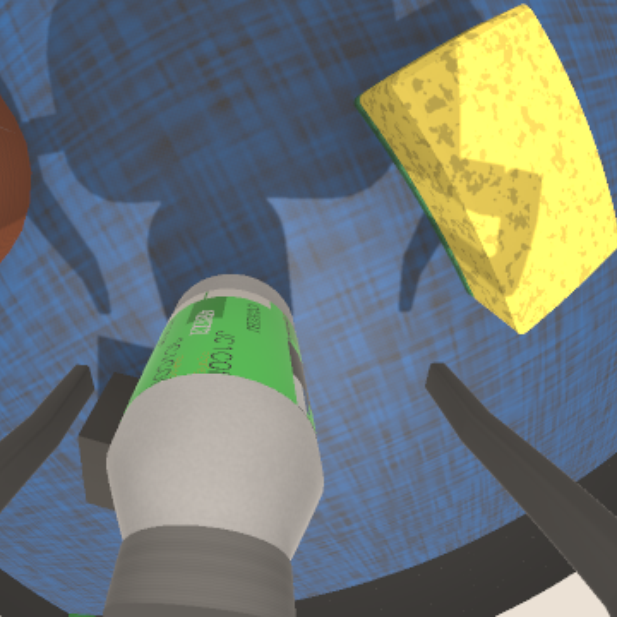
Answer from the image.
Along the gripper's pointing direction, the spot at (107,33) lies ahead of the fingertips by 1.1 inches.
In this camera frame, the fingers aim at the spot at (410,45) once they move up.
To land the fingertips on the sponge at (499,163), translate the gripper 2.4 inches right, 2.6 inches up and 0.4 inches back.
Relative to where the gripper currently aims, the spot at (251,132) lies 0.1 inches left and 2.8 inches up.
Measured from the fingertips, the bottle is 2.1 inches away.
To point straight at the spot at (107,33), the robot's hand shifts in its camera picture up.
